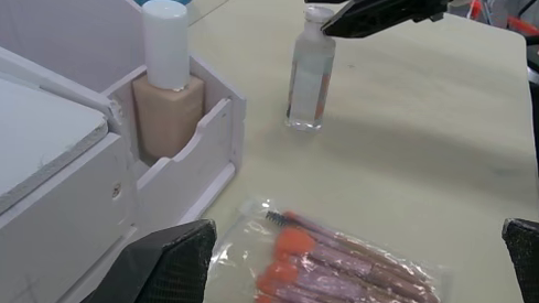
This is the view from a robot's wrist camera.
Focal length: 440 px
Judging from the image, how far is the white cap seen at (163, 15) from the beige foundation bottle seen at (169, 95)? 4.4 centimeters
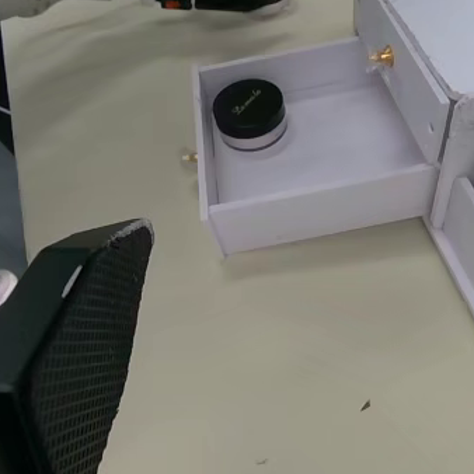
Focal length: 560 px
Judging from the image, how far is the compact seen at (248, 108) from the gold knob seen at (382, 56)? 10.4 centimeters
